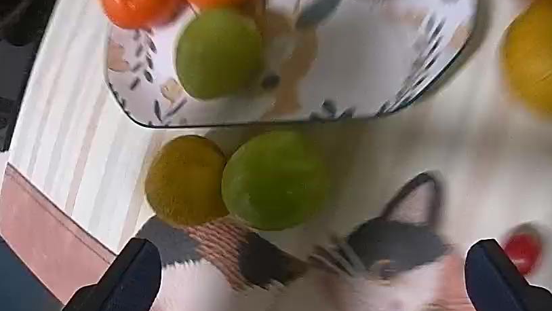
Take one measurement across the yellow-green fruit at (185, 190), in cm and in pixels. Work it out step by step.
Real span ≈ 5.5 cm
Edge pixels: (184, 136), (186, 226)
Apparent span = √((186 - 184)² + (226 - 136)²) = 90 px
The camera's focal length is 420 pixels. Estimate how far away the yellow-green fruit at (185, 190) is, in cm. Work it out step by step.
Distance from the camera = focal length × real span / apparent span = 420 × 5.5 / 90 = 25.7 cm
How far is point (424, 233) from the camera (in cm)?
22.9
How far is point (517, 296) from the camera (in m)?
0.081
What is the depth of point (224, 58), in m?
0.239
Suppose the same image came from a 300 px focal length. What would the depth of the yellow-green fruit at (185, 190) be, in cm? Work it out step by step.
Distance from the camera = focal length × real span / apparent span = 300 × 5.5 / 90 = 18.3 cm
